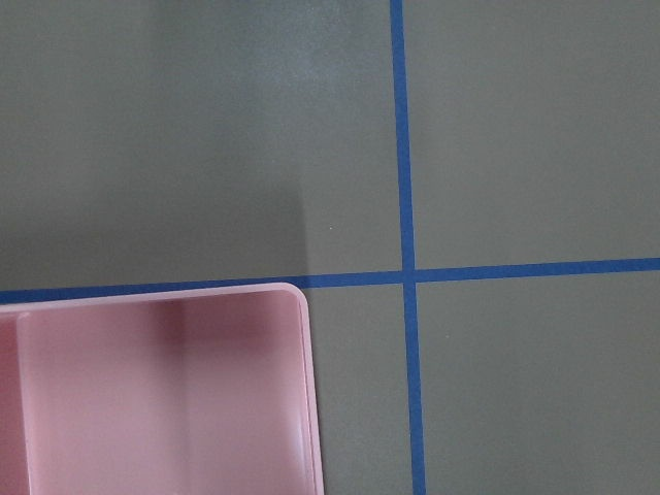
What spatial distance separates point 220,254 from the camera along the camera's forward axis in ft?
1.25

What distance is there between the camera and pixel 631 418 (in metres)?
0.38

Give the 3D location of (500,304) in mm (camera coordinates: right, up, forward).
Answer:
(136, -47, 384)

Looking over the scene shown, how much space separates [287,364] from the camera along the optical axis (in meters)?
0.38

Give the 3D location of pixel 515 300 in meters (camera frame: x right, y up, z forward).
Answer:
(0.148, -0.044, 0.384)

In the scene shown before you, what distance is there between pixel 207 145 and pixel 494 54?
0.24m

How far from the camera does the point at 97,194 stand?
0.38 m

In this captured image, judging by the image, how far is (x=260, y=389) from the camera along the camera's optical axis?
377 millimetres

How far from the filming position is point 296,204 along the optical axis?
38.2cm

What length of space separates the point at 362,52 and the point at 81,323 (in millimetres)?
310

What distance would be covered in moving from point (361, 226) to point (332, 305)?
6.8 centimetres

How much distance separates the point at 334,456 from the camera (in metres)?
0.38

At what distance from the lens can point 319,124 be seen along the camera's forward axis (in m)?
0.38

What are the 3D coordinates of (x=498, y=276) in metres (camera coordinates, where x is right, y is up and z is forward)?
(0.135, -0.025, 0.384)

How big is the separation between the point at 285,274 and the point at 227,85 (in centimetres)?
15.9

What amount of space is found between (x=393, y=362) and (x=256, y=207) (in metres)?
0.17

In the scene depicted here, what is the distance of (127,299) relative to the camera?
275 mm

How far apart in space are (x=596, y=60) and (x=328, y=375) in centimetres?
33.5
